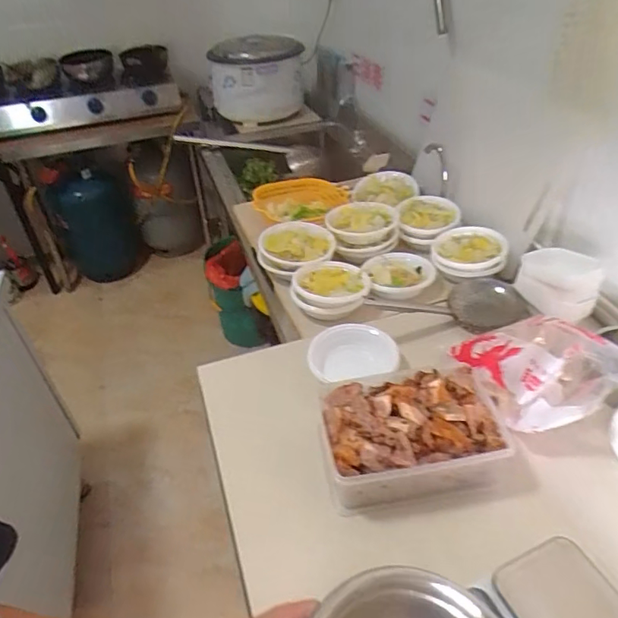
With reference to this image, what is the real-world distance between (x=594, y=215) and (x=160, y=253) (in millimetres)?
1863

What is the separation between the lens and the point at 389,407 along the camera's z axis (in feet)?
2.382

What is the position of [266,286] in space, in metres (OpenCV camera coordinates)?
(-0.099, -0.052, 1.164)

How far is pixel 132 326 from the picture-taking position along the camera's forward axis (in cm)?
215.8

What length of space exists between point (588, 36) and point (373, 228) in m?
0.531

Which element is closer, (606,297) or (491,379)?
(491,379)

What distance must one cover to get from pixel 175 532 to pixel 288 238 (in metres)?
0.961

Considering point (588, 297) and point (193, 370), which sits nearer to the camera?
point (588, 297)

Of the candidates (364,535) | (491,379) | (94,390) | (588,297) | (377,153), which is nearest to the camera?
(364,535)

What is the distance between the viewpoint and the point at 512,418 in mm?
743

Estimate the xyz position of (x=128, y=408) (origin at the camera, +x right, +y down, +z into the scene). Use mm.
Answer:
(-654, 360, 1824)

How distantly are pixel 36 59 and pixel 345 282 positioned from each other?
1657mm

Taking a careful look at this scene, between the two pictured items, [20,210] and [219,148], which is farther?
[20,210]

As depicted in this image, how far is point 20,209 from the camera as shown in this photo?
2100 millimetres

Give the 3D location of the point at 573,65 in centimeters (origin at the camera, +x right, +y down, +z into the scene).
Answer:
(53.4, -49.1, 101.4)

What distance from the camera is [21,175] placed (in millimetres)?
1973

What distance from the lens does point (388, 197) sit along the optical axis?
1293mm

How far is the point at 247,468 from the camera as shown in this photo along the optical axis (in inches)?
30.22

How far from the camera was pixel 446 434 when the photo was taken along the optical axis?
70.5cm

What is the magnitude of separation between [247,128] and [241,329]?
763 mm

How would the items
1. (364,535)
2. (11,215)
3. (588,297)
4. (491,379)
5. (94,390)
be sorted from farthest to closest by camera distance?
(11,215), (94,390), (588,297), (491,379), (364,535)

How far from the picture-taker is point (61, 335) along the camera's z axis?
6.688 ft

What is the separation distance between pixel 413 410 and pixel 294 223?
0.603 metres
